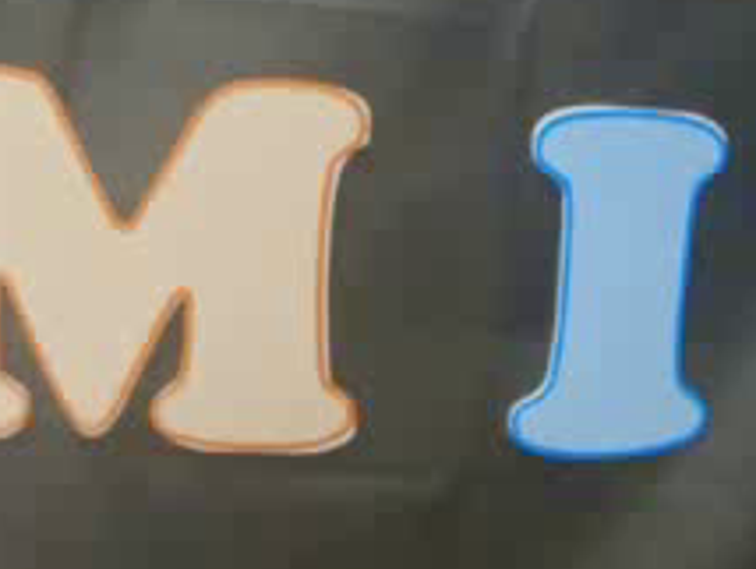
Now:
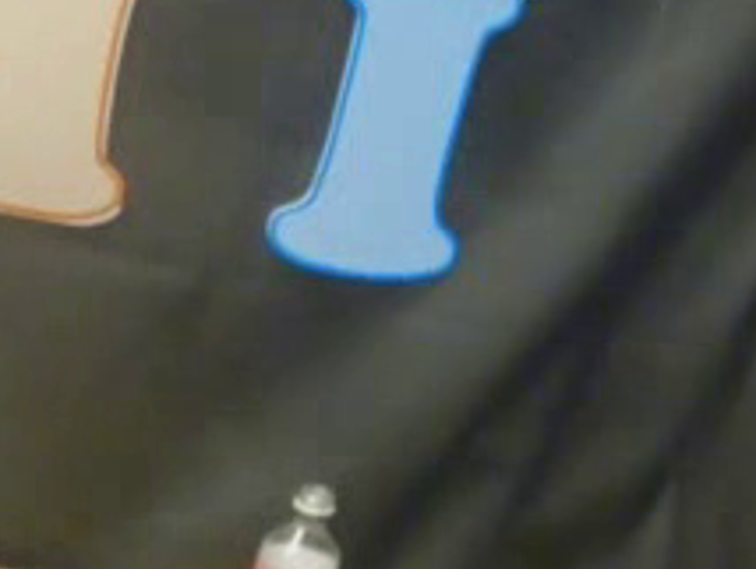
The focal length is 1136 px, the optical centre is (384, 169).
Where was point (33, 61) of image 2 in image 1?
[239, 295]
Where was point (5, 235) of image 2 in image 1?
[239, 472]
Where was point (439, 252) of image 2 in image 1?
[687, 416]
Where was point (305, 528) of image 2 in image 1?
out of view
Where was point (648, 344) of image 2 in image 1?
out of view
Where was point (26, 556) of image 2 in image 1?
out of view
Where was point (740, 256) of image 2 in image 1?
out of view
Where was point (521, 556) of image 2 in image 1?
out of view
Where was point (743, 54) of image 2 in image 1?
out of view
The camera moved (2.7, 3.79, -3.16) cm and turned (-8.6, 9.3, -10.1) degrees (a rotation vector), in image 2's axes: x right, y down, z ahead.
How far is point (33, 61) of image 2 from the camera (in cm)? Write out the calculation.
In image 1: (239, 295)
Lens distortion: too large to triangulate
Depth ≈ 84.8 cm
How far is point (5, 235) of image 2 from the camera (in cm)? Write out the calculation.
In image 1: (239, 472)
Lens distortion: too large to triangulate
Depth ≈ 85.9 cm
